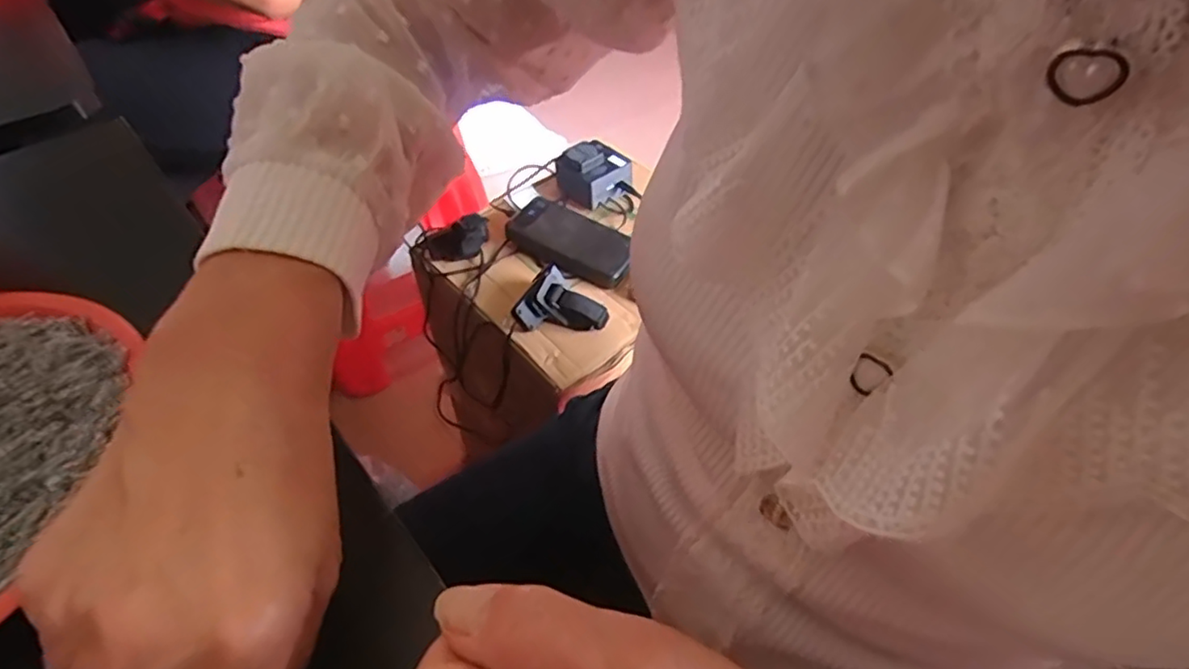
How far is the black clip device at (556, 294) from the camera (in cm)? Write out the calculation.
Edge pixels: (510, 314), (609, 314)
True size ≈ 10.5 cm
Size in pixels = 609 − 510 = 99 px
Focal length ≈ 630 px
Depth = focal length × true size ÷ size in pixels = 630 × 10.5 ÷ 99 = 66.8 cm
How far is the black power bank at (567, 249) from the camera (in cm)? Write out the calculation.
Edge pixels: (514, 216), (628, 270)
True size ≈ 15.2 cm
Size in pixels = √((628 − 514)² + (270 − 216)²) = 126 px
Depth = focal length × true size ÷ size in pixels = 630 × 15.2 ÷ 126 = 76.0 cm
